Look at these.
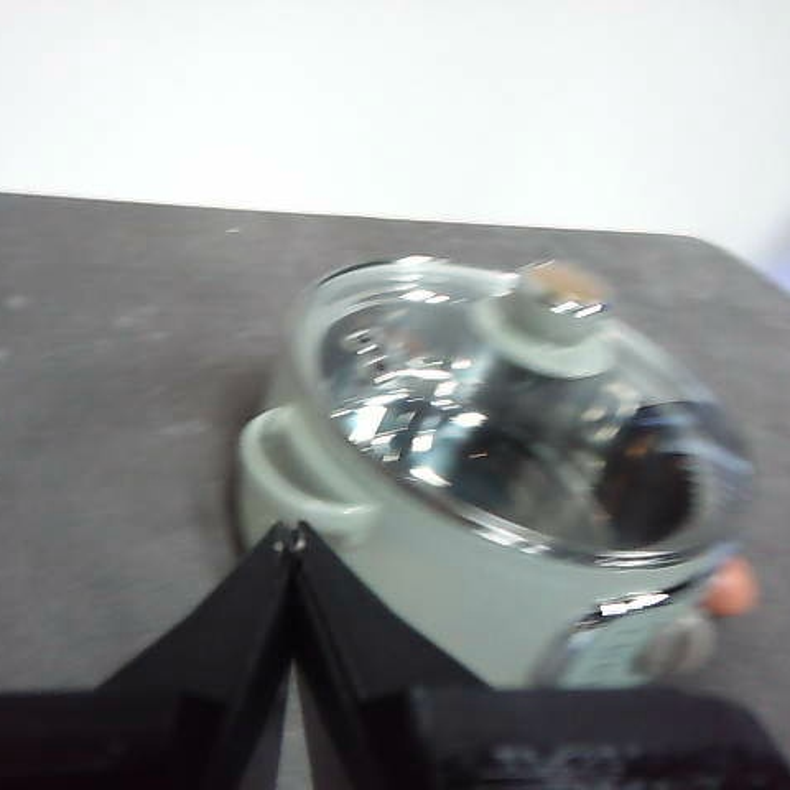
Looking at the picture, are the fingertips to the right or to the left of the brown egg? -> left
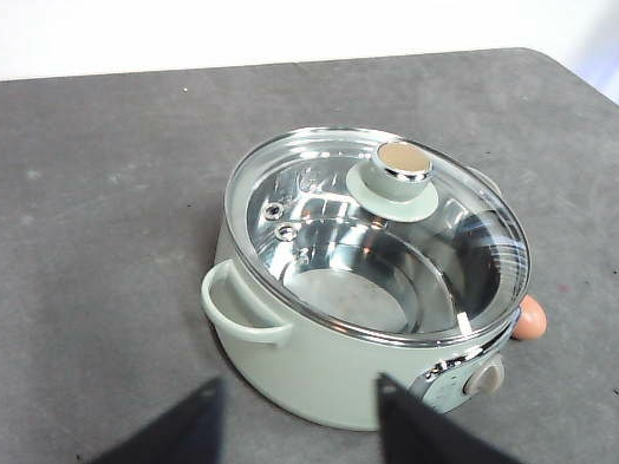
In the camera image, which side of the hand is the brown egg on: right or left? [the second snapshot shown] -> right
